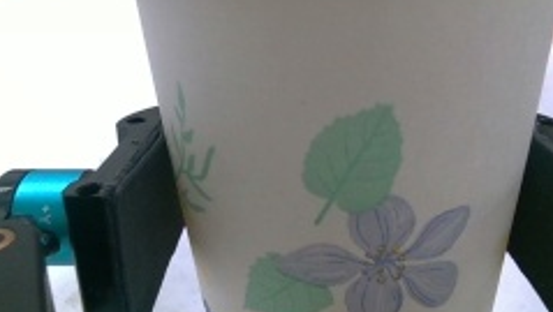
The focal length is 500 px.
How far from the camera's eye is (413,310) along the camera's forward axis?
0.260ft

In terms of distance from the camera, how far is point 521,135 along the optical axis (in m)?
0.074

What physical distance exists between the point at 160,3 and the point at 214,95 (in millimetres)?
15

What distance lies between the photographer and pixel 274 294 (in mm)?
81

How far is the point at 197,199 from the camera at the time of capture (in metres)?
0.083

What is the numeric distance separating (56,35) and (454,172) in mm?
281

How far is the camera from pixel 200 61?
68 millimetres

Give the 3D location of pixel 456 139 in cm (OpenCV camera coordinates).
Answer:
(2.4, -0.2, 6.7)

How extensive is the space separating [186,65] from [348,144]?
0.025 metres

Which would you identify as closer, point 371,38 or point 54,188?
point 371,38

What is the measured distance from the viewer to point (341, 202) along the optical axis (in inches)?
2.74

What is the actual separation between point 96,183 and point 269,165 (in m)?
0.026

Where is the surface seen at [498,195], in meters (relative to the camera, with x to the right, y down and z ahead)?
(0.034, 0.006, 0.076)

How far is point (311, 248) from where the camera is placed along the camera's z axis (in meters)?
0.074

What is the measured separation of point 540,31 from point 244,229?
0.051 m

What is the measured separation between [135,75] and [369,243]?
21.9 centimetres

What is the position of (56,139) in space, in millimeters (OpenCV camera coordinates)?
(-93, -7, 215)

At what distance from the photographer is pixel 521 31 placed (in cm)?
6.4

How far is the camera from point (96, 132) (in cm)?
22.2
